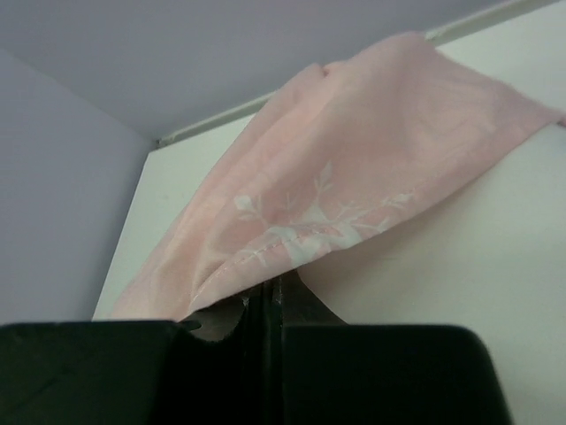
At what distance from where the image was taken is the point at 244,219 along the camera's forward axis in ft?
0.448

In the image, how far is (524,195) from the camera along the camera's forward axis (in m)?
0.259

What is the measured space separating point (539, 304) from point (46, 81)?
829 millimetres

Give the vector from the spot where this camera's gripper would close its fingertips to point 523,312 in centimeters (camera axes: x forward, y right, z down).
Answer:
(9.7, 17.6, 5.1)

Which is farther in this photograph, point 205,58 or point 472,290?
point 205,58

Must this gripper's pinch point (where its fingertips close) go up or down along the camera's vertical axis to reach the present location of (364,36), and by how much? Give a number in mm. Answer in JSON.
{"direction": "up", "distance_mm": 262}

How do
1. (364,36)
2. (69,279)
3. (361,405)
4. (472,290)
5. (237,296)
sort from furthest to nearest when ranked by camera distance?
(69,279) → (364,36) → (472,290) → (237,296) → (361,405)

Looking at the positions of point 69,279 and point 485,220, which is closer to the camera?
point 485,220

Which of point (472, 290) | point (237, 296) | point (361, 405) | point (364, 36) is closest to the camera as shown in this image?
point (361, 405)

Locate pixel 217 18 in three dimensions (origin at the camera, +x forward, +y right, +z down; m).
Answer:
(0.481, -0.094, -0.273)

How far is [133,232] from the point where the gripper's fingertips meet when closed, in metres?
0.611

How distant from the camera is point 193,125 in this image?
2.393 feet

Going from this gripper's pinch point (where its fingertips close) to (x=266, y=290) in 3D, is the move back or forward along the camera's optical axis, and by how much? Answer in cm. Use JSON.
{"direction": "back", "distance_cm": 4.8}

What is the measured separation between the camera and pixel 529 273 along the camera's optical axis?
0.251 m

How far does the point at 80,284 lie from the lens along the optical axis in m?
0.673

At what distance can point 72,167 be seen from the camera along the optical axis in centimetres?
68.6

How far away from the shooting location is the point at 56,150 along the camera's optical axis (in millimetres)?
666

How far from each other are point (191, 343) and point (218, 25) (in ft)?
1.775

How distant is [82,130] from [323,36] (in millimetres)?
524

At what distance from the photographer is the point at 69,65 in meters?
0.617

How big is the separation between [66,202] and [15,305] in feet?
0.658

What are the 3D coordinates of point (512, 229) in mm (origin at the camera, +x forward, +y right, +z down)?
(257, 169, 11)

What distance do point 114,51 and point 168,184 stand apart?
0.794ft

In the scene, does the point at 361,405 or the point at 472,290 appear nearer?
the point at 361,405

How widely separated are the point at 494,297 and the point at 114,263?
0.649 m

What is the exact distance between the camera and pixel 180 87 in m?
0.629

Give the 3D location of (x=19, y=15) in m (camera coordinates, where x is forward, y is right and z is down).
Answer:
(0.529, -0.405, -0.304)
